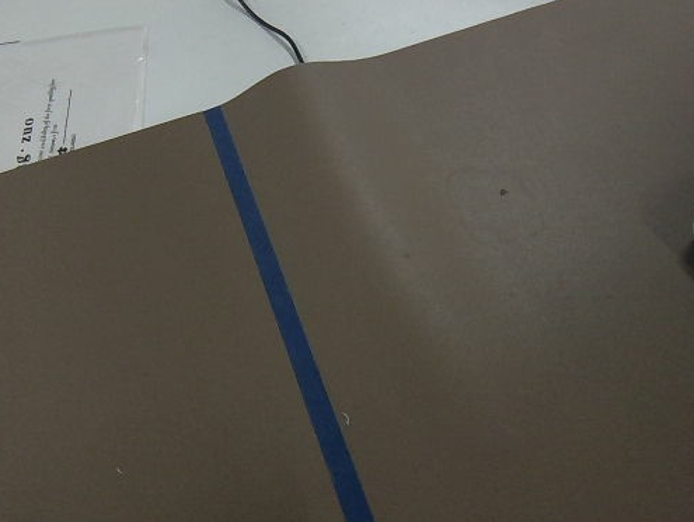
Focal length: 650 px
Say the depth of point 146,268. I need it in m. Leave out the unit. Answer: 0.313
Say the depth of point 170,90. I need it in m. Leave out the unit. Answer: 0.524
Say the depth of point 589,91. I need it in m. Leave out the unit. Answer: 0.352
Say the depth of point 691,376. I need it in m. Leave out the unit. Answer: 0.267
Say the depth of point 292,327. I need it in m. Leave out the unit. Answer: 0.290
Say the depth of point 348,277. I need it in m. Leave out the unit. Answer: 0.302
